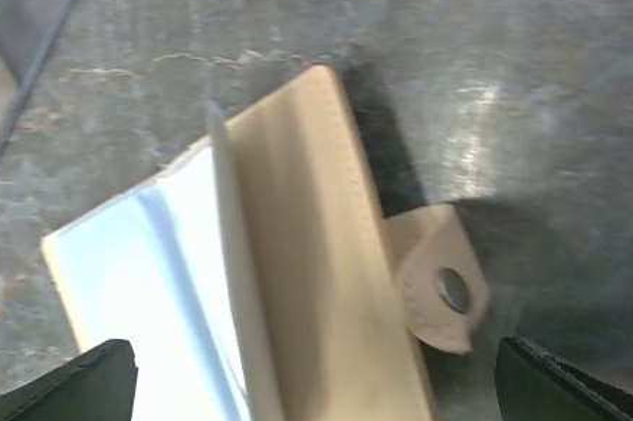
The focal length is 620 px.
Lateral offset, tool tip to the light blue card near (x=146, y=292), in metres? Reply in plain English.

The off-center distance of the light blue card near (x=146, y=292) from the gripper centerline is 0.059 m left.

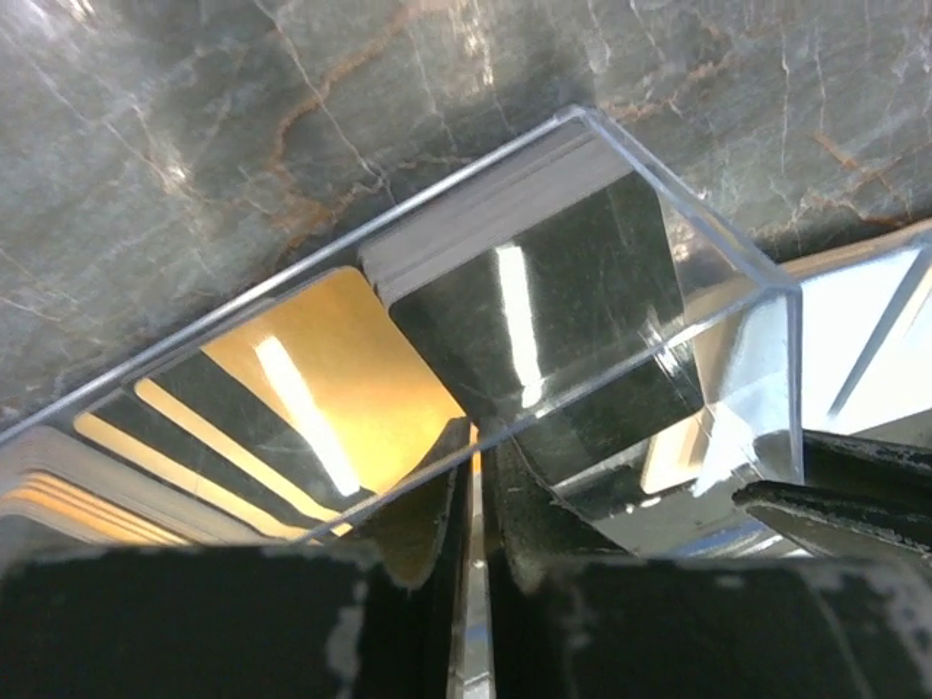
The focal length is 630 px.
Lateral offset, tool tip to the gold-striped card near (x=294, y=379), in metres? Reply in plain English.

The off-center distance of the gold-striped card near (x=294, y=379) from the gripper centerline is 0.042 m left.

